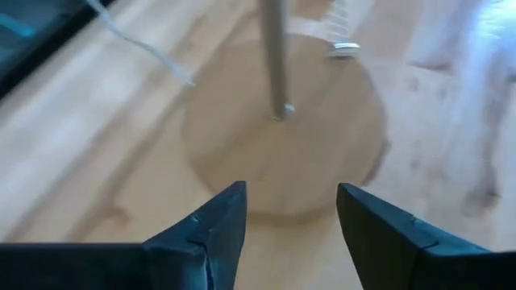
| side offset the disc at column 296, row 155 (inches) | right: 0.7 |
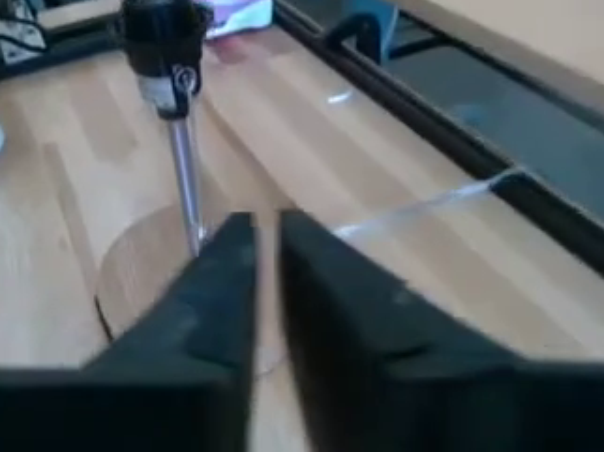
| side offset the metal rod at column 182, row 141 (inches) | left: 1.2 |
